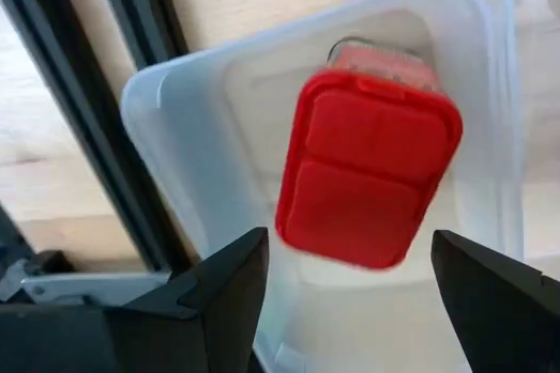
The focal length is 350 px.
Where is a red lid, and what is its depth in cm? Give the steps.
Position in the image: (365, 169)
Edges: (288, 150), (435, 188)
Size in the image = sqrt((435 - 288)^2 + (188 - 150)^2) = 152 px
True size ≈ 4.6 cm
Distance from the camera = focal length * true size / size in the image = 350 * 4.6 / 152 = 10.6 cm
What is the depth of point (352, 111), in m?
0.096
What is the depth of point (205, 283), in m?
0.069
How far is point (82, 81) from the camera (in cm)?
17.9
